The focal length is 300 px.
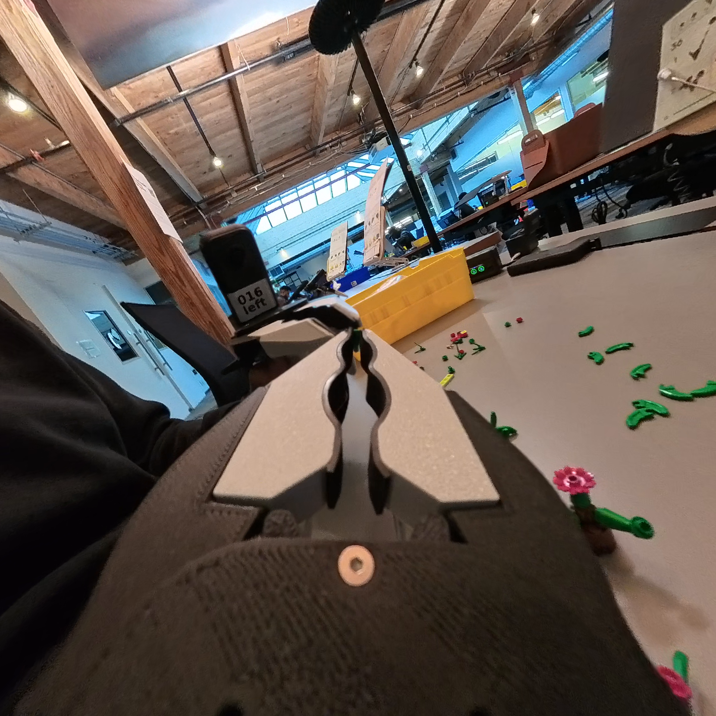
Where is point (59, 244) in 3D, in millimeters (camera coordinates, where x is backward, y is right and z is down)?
(-4064, -4033, -1531)

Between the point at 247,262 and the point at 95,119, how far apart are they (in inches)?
86.28

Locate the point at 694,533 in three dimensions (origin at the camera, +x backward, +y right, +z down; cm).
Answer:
(-12.4, 13.9, 7.2)

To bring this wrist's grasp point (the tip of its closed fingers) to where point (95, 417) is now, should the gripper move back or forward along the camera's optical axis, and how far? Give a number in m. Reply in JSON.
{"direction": "forward", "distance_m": 0.106}

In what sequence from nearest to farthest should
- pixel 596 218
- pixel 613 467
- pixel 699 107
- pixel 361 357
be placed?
pixel 361 357 < pixel 613 467 < pixel 699 107 < pixel 596 218

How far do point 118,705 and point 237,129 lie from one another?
582.4 cm

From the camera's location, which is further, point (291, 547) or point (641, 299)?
point (641, 299)

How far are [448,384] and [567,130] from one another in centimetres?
237.3

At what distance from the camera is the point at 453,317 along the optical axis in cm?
55.2

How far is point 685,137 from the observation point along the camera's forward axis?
1280 mm

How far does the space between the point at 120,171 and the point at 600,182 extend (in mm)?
2625

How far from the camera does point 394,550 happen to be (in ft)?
0.17

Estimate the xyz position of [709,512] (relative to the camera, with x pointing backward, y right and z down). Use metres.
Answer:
(-0.128, 0.149, 0.066)

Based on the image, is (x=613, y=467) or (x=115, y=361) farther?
(x=115, y=361)

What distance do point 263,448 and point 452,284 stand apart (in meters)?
0.56

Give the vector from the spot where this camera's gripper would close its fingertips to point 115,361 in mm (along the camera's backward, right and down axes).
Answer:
(-3798, -3195, 56)

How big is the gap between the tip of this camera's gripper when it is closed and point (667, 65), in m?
0.47

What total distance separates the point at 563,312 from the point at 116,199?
2.21 meters

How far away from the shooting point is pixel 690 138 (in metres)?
1.28

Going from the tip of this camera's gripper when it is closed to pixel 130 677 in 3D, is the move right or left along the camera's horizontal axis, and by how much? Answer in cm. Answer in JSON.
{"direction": "left", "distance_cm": 3.0}

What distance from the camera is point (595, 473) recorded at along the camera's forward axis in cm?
16.6

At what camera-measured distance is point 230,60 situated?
2989mm

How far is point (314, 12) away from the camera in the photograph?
1.35 m

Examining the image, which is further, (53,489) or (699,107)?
(699,107)

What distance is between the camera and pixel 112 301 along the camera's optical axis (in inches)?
180.49

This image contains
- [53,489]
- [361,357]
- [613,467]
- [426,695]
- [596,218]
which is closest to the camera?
[426,695]

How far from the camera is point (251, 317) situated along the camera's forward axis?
28.9cm
